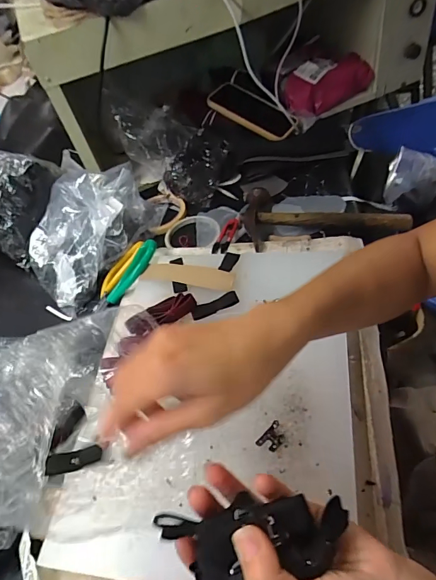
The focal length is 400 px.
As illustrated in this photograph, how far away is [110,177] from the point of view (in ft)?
2.250

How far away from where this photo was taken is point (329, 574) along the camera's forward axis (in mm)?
227

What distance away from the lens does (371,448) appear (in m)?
0.361

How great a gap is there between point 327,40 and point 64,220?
2.275 feet

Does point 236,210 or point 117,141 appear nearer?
point 236,210

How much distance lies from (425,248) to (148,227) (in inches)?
16.17

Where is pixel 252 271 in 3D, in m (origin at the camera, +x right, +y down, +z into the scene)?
(0.044, -0.023, 0.499)

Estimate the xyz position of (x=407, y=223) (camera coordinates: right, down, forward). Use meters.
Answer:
(0.262, -0.093, 0.551)

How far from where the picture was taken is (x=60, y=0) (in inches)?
21.51

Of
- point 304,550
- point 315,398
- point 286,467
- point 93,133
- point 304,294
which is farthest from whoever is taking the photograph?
point 93,133

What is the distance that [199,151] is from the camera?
71.4 cm

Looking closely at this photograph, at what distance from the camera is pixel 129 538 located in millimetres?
333

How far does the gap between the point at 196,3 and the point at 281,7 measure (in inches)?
5.26

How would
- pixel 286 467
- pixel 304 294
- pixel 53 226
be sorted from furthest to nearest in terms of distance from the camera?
pixel 53 226
pixel 286 467
pixel 304 294

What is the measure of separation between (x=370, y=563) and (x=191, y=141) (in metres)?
0.674

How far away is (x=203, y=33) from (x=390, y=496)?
0.629m

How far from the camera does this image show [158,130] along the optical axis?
0.699 metres

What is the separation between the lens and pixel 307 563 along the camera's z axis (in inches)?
8.85

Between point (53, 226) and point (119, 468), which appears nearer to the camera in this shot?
point (119, 468)

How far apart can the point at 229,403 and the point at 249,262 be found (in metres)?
0.289

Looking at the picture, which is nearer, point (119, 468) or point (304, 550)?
point (304, 550)

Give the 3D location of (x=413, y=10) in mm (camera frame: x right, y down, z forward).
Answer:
(335, -480, 685)

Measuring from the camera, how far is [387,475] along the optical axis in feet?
1.141
